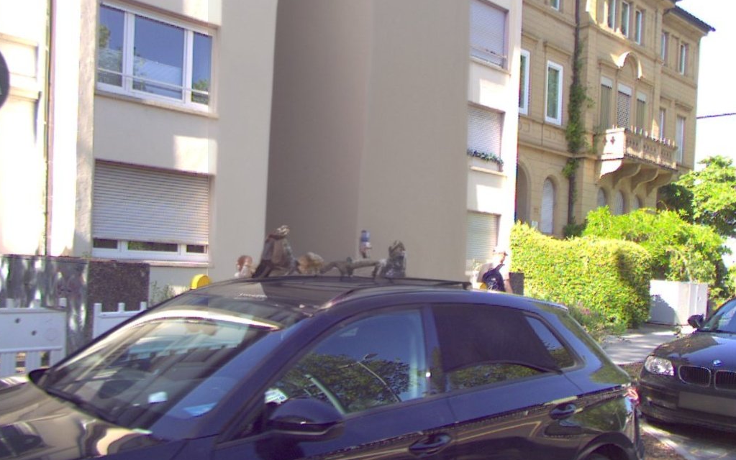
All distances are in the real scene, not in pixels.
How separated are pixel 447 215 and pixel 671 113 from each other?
15926mm

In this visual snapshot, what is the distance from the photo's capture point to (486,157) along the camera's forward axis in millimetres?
20307

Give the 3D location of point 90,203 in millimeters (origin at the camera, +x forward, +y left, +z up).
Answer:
(11882, 4728, 429)

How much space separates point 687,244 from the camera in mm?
24027

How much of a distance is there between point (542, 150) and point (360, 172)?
8.46 meters

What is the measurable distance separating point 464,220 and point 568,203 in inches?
263

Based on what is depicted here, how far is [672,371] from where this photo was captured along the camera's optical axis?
6.91 metres

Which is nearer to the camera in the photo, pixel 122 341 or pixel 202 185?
pixel 122 341

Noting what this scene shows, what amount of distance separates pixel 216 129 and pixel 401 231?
249 inches

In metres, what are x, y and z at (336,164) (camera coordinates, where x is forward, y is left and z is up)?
(17.08, 0.77, 1.47)

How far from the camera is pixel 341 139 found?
17.1 metres

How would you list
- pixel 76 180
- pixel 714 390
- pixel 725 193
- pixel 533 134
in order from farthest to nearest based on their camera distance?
pixel 725 193, pixel 533 134, pixel 76 180, pixel 714 390

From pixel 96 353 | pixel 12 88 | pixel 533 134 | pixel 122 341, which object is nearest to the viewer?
pixel 96 353

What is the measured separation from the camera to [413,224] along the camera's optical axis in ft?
62.0

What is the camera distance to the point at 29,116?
12196 millimetres

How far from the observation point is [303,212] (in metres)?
16.4

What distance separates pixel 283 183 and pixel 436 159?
463cm

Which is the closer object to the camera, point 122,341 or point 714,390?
point 122,341

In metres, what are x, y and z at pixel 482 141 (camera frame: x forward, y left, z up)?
(20.18, -3.12, 2.31)

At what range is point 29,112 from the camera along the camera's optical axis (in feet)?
40.0

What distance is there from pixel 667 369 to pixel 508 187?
13993 mm

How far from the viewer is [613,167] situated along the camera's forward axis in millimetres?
24954

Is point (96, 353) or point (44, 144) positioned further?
point (44, 144)
